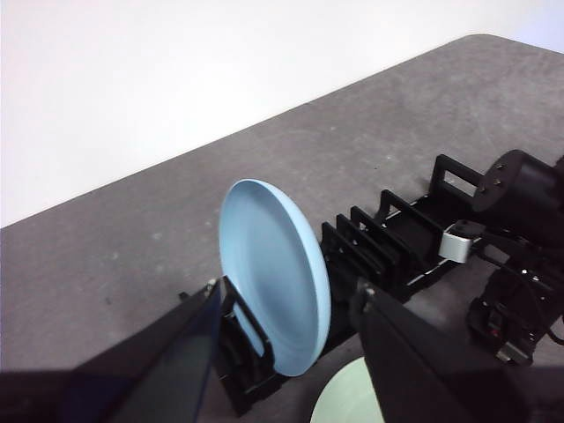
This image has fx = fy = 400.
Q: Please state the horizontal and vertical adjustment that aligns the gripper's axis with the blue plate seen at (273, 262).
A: left by 1.7 cm, down by 13.4 cm
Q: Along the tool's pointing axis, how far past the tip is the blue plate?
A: 27.8 cm
